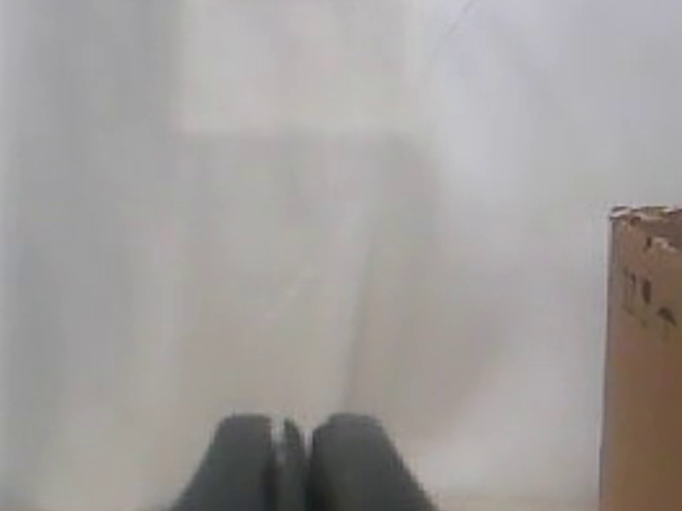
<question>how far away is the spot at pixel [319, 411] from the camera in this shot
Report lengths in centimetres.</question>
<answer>~64.4cm.</answer>
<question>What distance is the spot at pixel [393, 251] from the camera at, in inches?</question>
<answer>~26.4in.</answer>
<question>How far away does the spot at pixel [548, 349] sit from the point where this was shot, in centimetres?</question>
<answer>~69.0cm.</answer>
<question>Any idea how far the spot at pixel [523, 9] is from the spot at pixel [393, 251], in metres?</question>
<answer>~0.141m.</answer>
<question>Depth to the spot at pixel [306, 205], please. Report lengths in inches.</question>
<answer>~26.1in.</answer>
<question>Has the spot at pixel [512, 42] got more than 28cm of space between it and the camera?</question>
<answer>Yes.</answer>
